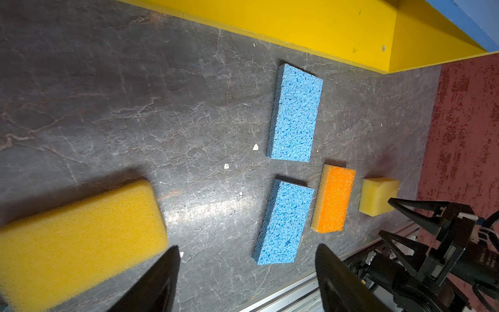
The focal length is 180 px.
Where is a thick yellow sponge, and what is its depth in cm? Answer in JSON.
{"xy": [65, 248], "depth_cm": 14.2}
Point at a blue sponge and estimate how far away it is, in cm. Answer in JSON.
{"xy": [290, 200], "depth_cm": 26.9}
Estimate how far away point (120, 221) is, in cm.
15.8
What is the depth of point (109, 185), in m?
0.171
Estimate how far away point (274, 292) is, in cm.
30.8
